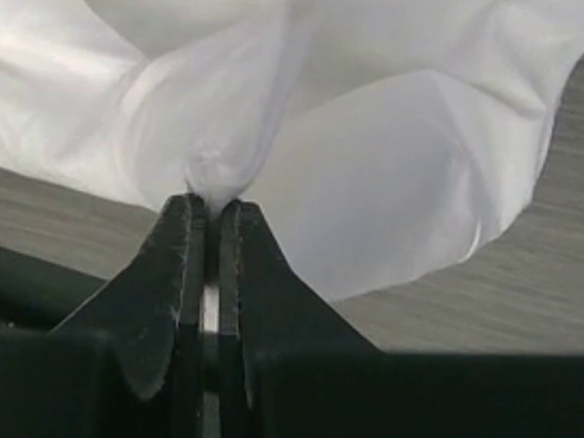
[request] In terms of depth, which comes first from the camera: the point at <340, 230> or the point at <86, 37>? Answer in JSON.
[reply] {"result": "point at <340, 230>"}
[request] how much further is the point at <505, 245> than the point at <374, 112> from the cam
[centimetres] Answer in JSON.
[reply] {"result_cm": 8.9}
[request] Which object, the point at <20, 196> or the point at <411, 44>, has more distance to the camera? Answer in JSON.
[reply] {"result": "point at <20, 196>"}
